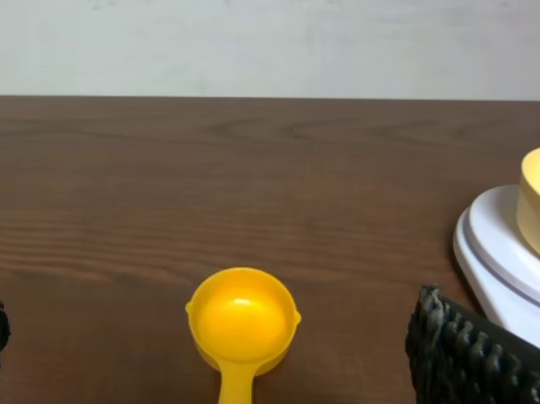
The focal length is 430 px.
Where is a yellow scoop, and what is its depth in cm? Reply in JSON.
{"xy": [240, 308], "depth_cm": 28.9}
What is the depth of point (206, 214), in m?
0.386
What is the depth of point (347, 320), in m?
0.286
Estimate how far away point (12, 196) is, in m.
0.415
